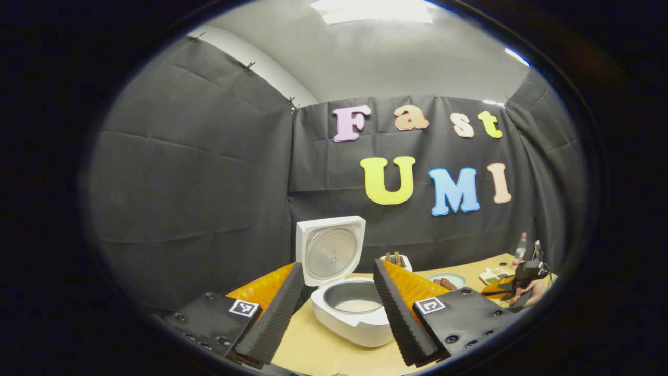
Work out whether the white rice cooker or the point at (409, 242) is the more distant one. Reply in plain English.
In this photo, of the white rice cooker and the point at (409, 242), the more distant one is the point at (409, 242).

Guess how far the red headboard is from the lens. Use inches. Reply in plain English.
I can't find the red headboard in this picture.

